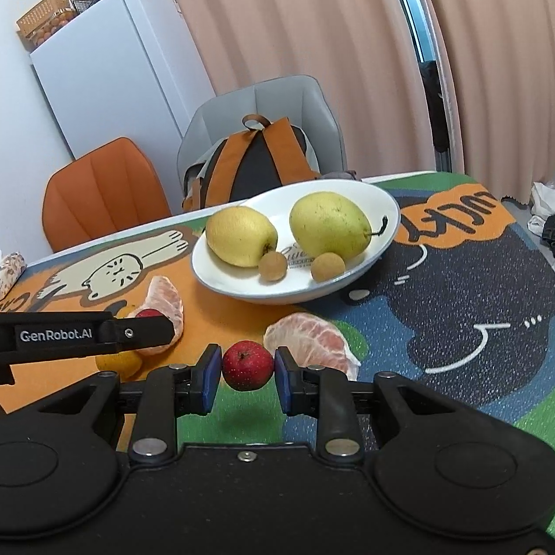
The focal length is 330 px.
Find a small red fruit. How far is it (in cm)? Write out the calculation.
Location: (248, 363)
Edges: (248, 340), (248, 390)
Size in pixels = 390 - 340 = 50 px
True size ~ 2.1 cm
Depth = focal length * true size / size in pixels = 330 * 2.1 / 50 = 13.9 cm
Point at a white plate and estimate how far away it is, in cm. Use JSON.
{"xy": [243, 278], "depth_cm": 32.2}
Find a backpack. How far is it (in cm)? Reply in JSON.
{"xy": [250, 162], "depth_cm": 73.0}
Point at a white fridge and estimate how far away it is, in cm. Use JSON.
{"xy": [123, 71], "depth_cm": 94.3}
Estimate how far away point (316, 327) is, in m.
0.218
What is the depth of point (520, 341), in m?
0.164
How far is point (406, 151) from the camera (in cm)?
135.3
